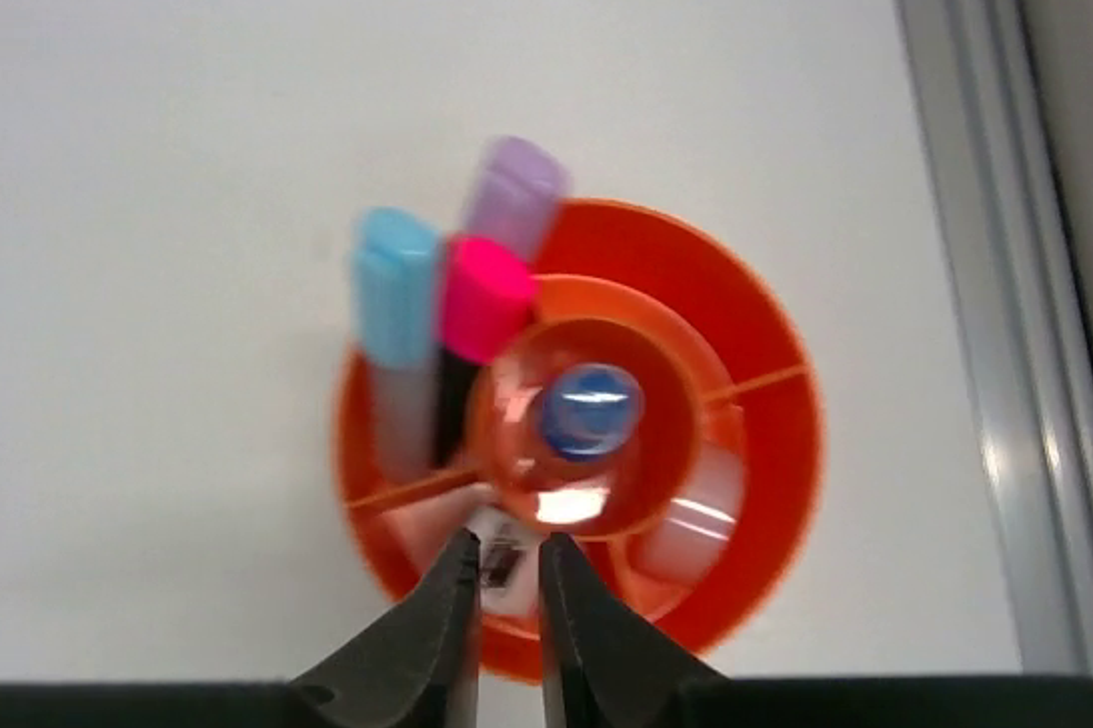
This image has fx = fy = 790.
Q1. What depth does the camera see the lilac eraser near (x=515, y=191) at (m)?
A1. Its depth is about 0.208 meters.

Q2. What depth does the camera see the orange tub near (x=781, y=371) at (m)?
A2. Its depth is about 0.253 meters.

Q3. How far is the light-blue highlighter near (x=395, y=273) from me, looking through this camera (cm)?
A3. 20.0 centimeters from the camera.

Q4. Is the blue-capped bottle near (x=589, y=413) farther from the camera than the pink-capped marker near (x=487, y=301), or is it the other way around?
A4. The pink-capped marker.

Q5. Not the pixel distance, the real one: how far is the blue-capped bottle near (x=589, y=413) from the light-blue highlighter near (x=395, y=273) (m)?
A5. Just about 0.065 meters.

